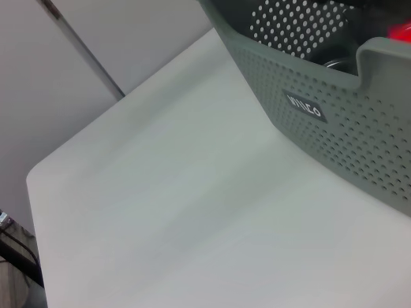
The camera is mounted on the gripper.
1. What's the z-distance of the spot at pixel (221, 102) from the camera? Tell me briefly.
Roughly 67.0 cm from the viewpoint.
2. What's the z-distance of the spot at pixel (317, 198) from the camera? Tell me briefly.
Roughly 45.6 cm from the viewpoint.
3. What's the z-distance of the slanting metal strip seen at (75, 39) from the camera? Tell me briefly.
Roughly 80.7 cm from the viewpoint.
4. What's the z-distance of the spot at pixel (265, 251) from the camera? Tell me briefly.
Roughly 44.4 cm from the viewpoint.
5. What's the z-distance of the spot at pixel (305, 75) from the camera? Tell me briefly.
Roughly 35.2 cm from the viewpoint.
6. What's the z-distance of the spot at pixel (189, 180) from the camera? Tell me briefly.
Roughly 58.1 cm from the viewpoint.
